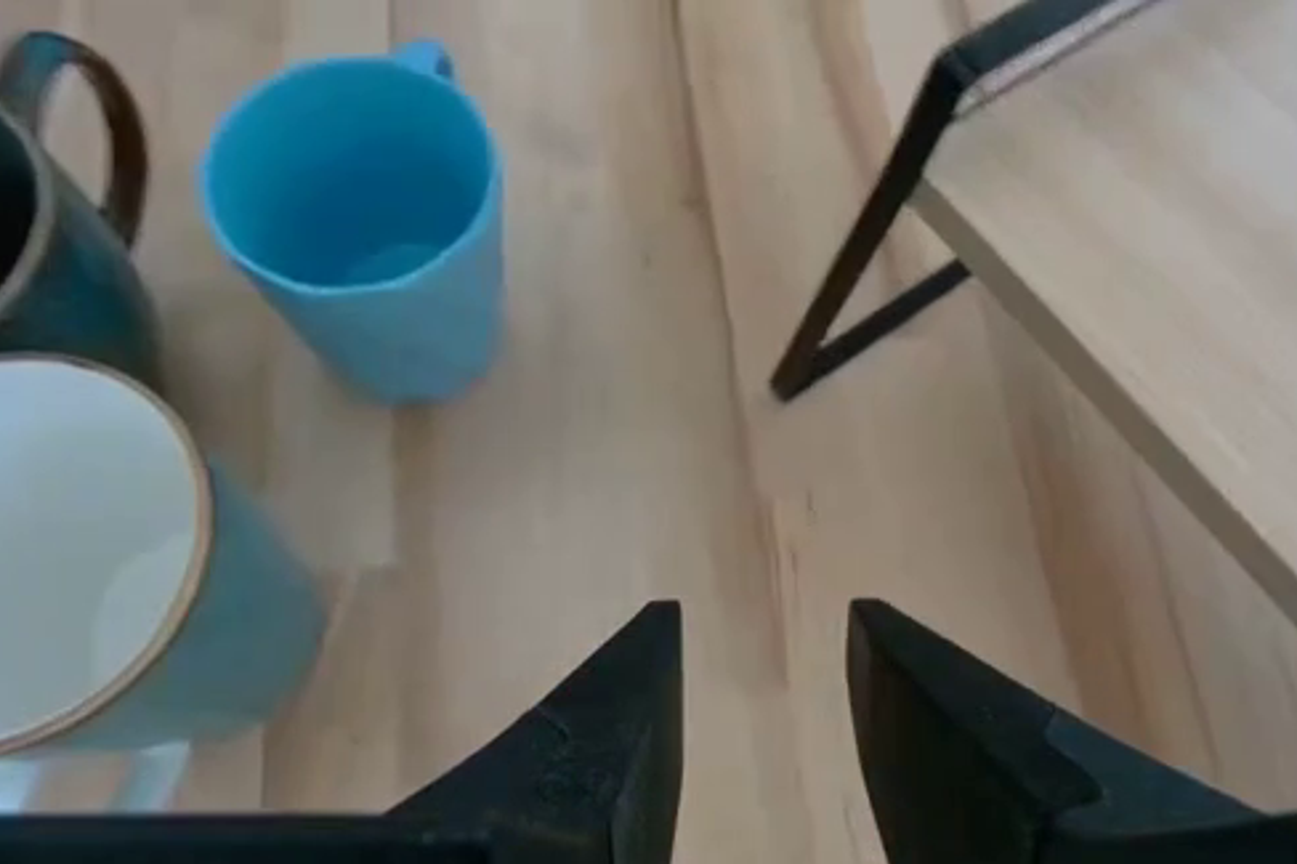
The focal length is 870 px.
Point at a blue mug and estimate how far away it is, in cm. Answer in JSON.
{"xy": [354, 171], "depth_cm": 30.9}
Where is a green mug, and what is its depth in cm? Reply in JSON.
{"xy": [89, 612], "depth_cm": 19.0}
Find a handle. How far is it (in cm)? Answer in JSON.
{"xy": [22, 81], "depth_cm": 36.3}
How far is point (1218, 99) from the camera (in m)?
0.24
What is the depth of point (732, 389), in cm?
35.9
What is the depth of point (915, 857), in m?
0.08
